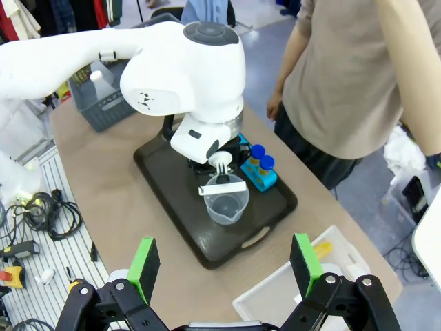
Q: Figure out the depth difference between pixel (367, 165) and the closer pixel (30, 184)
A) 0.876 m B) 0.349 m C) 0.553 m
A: A
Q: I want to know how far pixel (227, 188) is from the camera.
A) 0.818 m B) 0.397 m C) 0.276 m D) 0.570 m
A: B
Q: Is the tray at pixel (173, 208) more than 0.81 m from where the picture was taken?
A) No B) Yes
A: A
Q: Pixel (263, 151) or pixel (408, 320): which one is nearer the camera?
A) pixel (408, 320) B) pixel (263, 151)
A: B
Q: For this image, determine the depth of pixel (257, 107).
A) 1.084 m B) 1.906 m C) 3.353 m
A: B
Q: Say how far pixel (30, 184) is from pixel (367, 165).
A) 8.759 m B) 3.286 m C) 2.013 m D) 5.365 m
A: C
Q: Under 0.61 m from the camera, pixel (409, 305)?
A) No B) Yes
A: A
